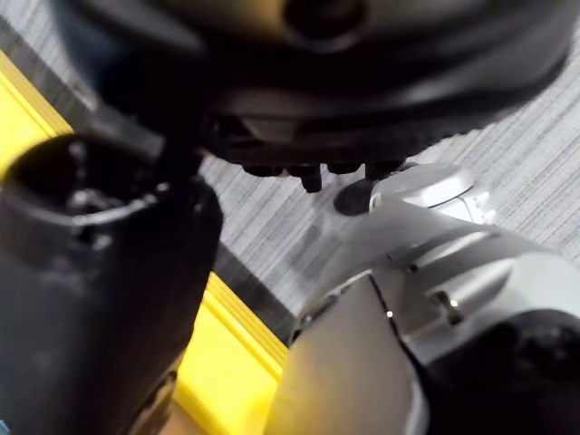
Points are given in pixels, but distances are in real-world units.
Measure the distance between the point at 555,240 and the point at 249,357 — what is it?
614 mm

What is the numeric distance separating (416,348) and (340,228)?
22.13 inches

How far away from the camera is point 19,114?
0.485 meters

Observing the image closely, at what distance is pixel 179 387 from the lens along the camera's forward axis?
49.2cm

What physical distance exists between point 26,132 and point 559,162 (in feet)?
3.214

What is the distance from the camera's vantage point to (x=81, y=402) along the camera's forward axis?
0.037 metres

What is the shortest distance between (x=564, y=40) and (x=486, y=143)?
56.7cm

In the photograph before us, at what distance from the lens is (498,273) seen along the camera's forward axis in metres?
0.073

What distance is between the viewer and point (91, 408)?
39mm

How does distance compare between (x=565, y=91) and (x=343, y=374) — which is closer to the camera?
(x=343, y=374)

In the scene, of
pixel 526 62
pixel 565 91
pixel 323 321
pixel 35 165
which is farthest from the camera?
pixel 565 91

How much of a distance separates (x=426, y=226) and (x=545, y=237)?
0.531 meters

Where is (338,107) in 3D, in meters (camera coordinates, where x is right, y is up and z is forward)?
(0.009, 0.024, 0.056)

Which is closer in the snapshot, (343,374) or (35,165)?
(35,165)

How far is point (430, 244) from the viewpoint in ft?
0.361

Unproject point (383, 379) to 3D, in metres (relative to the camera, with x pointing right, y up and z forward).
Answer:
(0.020, -0.035, 0.061)

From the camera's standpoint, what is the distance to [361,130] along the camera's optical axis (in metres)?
0.063

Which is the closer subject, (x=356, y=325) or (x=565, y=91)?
(x=356, y=325)

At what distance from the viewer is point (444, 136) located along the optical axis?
0.225ft

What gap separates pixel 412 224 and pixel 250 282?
0.563 metres

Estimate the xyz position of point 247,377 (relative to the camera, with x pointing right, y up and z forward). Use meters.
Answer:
(-0.081, -0.263, 0.467)

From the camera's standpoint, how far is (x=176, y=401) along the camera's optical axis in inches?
19.17

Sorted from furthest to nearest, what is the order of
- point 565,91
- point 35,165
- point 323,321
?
point 565,91, point 323,321, point 35,165
